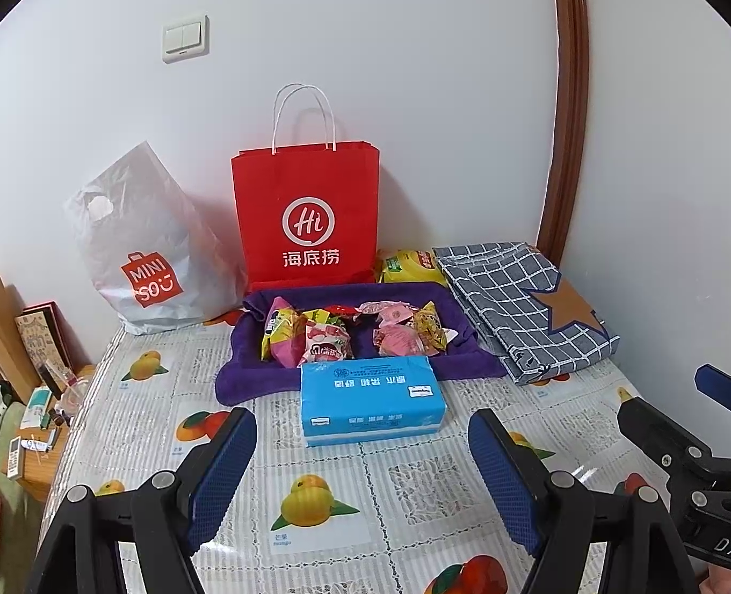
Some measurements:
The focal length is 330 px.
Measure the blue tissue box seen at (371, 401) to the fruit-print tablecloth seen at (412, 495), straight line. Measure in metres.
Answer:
0.109
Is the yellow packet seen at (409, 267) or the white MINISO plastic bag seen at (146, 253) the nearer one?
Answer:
white MINISO plastic bag
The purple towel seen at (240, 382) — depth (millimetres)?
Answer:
386
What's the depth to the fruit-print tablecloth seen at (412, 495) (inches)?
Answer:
11.4
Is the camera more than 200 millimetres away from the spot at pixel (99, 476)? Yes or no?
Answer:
yes
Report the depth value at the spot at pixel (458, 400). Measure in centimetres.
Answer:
40.6
